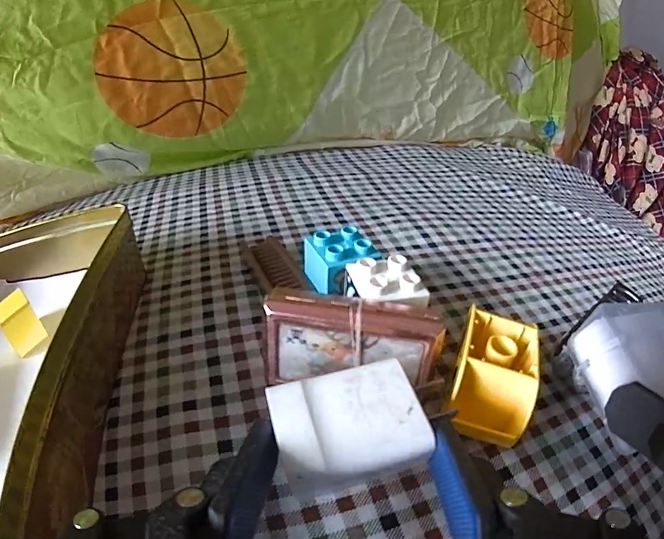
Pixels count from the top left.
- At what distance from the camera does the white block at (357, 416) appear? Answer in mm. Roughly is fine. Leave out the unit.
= 105
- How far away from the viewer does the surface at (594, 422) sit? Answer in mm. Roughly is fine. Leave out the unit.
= 141
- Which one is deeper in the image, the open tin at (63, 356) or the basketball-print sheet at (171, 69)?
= basketball-print sheet
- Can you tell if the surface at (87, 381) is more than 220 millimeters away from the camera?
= No.
